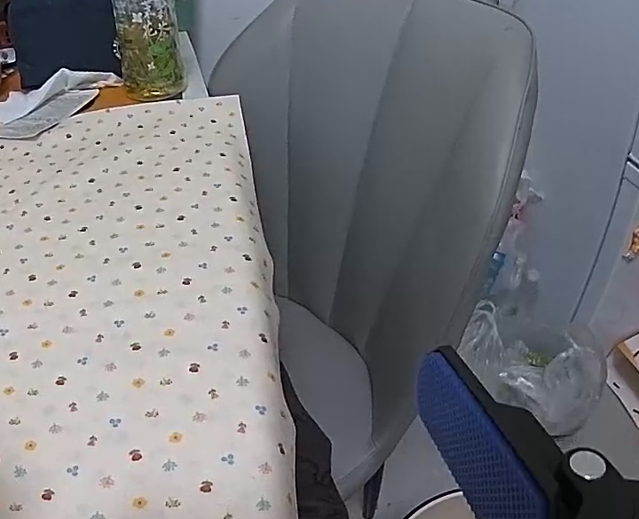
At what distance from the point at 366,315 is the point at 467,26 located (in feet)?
1.249

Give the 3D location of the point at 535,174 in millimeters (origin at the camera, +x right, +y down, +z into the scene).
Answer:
(513, -182, 1199)

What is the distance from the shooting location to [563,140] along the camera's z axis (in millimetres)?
1077

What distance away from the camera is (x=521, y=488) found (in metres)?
0.080

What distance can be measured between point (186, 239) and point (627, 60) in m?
0.855

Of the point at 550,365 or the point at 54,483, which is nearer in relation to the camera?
the point at 54,483

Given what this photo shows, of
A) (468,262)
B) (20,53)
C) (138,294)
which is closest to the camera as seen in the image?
(138,294)

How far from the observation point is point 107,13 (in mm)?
671

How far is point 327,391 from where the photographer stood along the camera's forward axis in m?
0.695

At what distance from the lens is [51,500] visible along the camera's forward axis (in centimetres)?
25.9

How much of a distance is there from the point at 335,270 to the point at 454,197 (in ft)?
0.886

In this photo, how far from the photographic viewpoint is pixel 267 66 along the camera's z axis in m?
0.704

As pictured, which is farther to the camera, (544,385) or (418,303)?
(544,385)

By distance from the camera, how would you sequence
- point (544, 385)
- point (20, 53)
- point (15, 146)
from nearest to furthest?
1. point (15, 146)
2. point (20, 53)
3. point (544, 385)

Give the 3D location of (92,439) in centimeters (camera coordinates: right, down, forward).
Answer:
(-13.0, 11.2, 29.5)

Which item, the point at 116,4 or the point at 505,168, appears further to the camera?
the point at 116,4

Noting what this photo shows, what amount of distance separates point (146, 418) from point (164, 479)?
0.046 m

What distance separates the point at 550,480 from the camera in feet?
0.256

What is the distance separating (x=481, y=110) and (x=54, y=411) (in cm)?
44.9

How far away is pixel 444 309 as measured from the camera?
534 millimetres

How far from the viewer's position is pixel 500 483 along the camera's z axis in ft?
0.282

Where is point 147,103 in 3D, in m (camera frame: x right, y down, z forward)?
(-0.214, -0.198, 0.646)

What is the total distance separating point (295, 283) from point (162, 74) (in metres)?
0.358
